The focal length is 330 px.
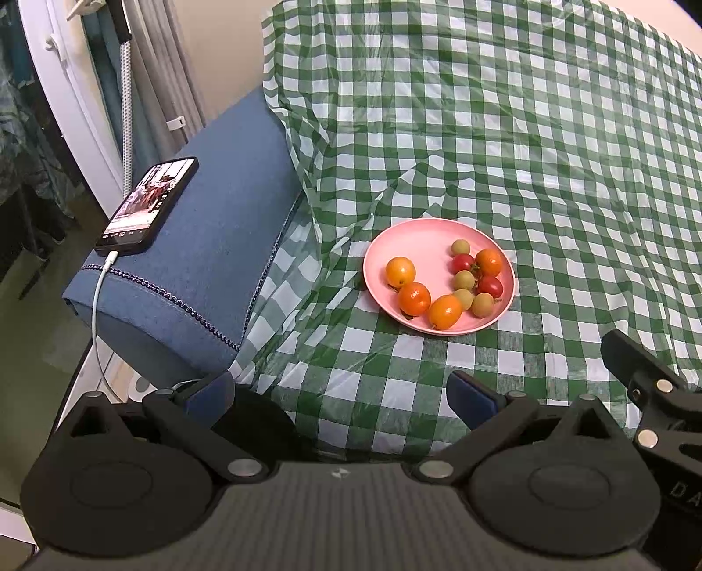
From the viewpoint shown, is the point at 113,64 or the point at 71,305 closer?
the point at 71,305

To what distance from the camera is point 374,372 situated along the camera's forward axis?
1.134 ft

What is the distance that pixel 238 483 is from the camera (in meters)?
0.053

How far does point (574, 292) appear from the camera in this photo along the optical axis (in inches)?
14.93

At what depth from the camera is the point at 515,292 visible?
0.392 meters

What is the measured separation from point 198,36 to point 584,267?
3.794 feet

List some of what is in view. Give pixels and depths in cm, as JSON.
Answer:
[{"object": "phone", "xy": [147, 207], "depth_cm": 29.3}]

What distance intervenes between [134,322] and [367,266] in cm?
28.0

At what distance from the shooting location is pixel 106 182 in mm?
822

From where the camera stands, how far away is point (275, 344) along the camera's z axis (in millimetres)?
351

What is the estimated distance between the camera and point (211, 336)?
28.5 cm

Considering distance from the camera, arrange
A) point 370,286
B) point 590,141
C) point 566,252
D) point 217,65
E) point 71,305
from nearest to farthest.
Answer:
point 71,305 < point 370,286 < point 566,252 < point 590,141 < point 217,65

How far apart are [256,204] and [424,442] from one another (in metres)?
0.331

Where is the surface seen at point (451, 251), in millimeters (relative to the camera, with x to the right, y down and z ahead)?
(152, -57, 433)

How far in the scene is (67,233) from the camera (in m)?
1.104

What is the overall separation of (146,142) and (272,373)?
0.740 metres

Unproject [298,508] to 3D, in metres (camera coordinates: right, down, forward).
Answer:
(-0.008, 0.037, 0.047)

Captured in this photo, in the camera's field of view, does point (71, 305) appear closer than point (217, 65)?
Yes
